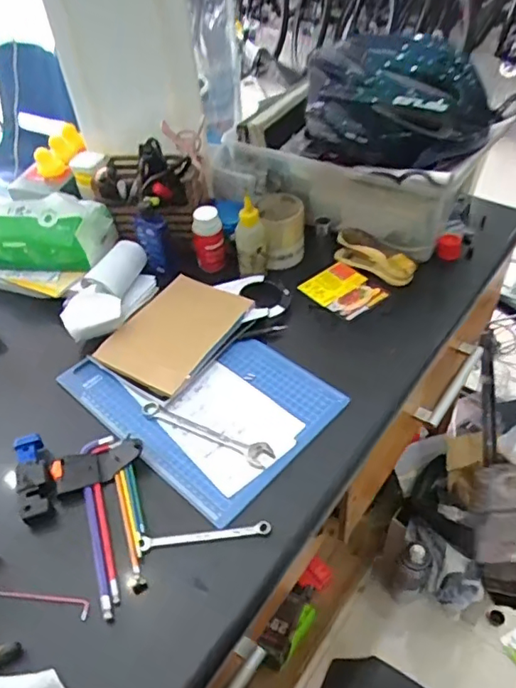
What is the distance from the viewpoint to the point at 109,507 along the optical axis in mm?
592

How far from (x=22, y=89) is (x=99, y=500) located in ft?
6.411

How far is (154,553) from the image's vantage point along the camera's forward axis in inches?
21.84

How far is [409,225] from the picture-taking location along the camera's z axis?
83.5 centimetres

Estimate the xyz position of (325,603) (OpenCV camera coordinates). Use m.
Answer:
(0.150, 0.581, 1.226)

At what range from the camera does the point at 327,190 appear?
2.744 feet

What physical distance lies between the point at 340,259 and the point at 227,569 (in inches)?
19.94

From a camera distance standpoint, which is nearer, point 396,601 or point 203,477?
point 203,477

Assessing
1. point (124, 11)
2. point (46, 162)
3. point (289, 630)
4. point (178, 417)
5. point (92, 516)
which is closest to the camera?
point (92, 516)

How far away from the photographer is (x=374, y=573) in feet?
4.299

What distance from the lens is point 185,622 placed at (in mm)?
525

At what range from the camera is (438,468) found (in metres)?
1.312

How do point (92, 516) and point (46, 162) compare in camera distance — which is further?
point (46, 162)

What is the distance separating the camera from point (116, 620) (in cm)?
51.6

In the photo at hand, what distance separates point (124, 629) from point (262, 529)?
0.159 m

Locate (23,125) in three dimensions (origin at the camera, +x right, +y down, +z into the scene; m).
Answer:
(-0.926, -0.864, 2.168)

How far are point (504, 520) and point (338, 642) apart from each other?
1.040 m

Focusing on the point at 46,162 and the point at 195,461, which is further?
the point at 46,162

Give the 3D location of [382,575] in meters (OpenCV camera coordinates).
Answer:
(0.294, 0.548, 1.300)

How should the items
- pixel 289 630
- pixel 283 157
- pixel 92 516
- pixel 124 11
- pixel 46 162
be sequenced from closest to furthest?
pixel 92 516 < pixel 124 11 < pixel 283 157 < pixel 46 162 < pixel 289 630

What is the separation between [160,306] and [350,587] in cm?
90.1

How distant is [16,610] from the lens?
1.735ft

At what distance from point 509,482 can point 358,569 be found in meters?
0.980
